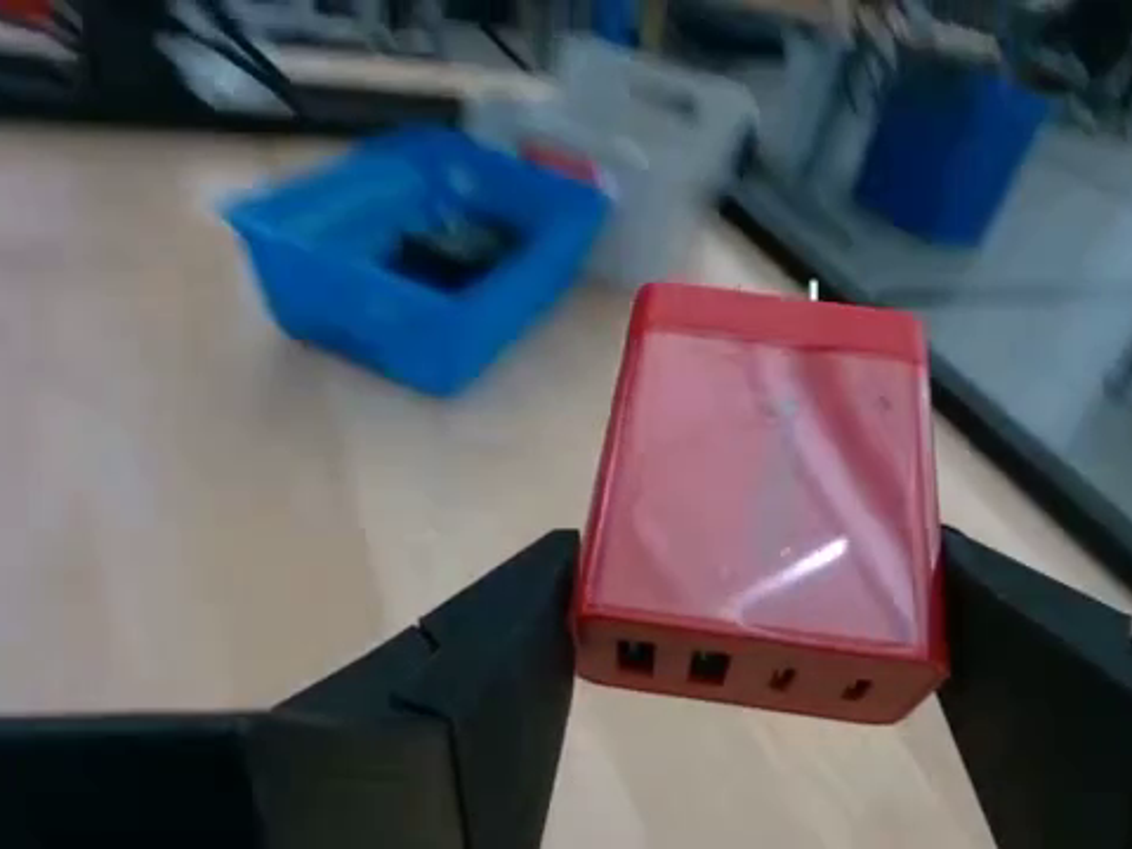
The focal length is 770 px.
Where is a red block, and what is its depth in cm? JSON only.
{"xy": [758, 600], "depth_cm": 8.9}
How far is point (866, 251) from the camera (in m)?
2.974
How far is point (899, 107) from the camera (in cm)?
310.3
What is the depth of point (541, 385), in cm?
35.1
